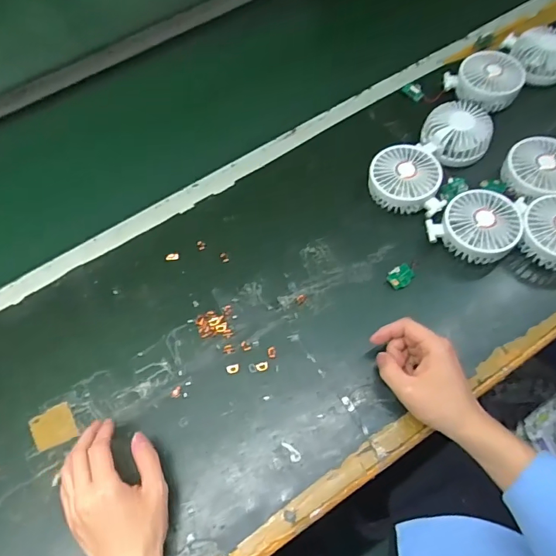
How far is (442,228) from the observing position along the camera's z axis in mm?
536

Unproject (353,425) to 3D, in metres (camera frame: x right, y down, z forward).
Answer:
(0.079, 0.155, 0.480)

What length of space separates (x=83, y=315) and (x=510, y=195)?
21.25 inches

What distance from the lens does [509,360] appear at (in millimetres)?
495

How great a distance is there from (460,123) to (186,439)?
19.63 inches

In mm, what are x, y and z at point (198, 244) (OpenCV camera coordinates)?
(-102, -43, 589)

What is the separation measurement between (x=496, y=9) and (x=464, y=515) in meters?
0.718

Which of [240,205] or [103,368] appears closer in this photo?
[103,368]

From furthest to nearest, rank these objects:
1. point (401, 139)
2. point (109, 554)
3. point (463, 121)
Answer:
point (401, 139)
point (463, 121)
point (109, 554)

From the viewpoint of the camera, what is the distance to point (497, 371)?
1.618ft

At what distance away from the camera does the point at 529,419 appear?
1062 mm

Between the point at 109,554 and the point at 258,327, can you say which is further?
the point at 258,327

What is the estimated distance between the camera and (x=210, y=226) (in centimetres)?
60.4

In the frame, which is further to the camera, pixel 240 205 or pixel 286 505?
pixel 240 205

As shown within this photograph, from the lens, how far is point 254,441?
1.598ft

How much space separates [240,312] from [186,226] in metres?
0.144

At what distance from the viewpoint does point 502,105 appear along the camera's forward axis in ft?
1.993

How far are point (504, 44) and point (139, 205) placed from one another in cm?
56.8

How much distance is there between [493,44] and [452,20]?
0.242ft

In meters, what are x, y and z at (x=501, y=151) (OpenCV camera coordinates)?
(0.277, -0.157, 0.569)

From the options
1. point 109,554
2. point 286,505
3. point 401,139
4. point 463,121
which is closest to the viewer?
point 109,554

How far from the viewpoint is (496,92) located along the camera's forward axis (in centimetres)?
60.6

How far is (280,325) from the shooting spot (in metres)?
0.535
